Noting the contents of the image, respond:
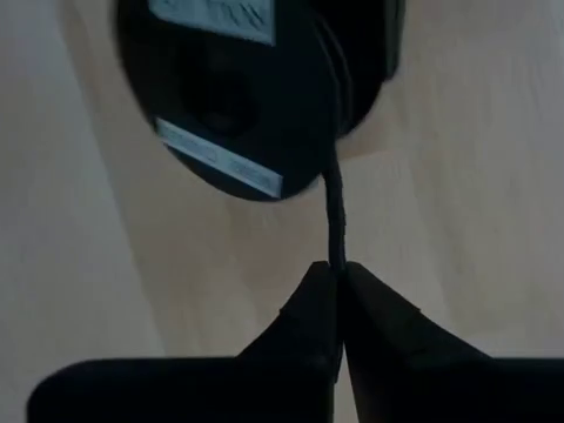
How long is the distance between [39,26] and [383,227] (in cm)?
16.9

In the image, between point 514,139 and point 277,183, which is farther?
point 514,139

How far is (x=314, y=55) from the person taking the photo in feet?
0.255

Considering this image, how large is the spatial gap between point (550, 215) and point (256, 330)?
0.505ft

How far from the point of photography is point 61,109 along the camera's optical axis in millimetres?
164

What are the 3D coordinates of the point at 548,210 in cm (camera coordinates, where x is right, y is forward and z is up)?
(13.2, 18.0, 0.0)

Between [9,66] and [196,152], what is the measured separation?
0.365 ft

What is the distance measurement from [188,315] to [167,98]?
103 mm

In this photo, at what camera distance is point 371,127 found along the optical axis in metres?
0.173

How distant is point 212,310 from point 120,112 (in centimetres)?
9.4

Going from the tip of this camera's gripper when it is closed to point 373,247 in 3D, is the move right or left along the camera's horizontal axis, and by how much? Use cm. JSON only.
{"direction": "right", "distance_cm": 2.6}

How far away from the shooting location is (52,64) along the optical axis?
163 mm

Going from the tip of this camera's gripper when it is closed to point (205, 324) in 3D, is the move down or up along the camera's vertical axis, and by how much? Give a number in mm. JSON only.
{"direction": "down", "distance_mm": 31}

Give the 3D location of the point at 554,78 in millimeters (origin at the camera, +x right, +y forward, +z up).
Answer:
(133, 177, 65)

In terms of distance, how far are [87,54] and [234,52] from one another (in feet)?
0.353

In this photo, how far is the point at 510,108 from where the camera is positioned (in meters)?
0.177

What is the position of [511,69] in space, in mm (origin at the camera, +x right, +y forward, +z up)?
(110, 176, 68)

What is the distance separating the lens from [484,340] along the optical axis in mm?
181

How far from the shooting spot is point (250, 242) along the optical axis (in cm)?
17.1

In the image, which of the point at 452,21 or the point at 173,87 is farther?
the point at 452,21

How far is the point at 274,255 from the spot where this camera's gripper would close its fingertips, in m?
0.067

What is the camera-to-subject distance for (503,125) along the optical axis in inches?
6.97

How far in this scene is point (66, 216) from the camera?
166mm

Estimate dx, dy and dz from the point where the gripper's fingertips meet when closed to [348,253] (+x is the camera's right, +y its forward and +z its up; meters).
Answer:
(0.014, 0.067, 0.000)
